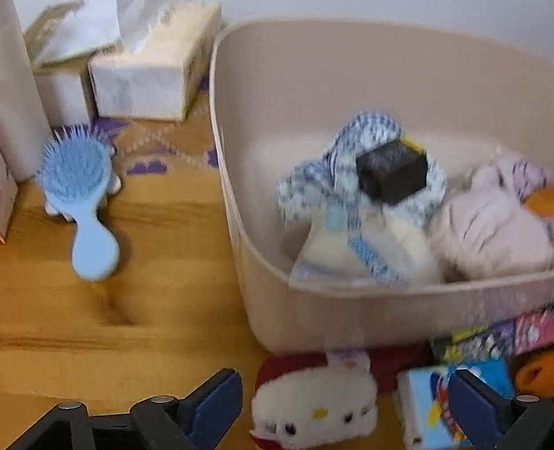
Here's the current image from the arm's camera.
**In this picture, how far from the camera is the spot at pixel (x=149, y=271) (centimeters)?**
It's 27.0 centimeters away.

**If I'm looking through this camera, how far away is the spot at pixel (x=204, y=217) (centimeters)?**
29.7 centimeters from the camera.

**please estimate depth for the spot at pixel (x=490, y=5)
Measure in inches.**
Roughly 14.7 inches from the viewpoint.

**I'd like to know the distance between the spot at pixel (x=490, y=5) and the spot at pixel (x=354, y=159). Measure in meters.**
My estimate is 0.268 meters.

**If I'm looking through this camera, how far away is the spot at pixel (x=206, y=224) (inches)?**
That's 11.6 inches.

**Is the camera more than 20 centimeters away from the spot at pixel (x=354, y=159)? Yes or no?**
yes

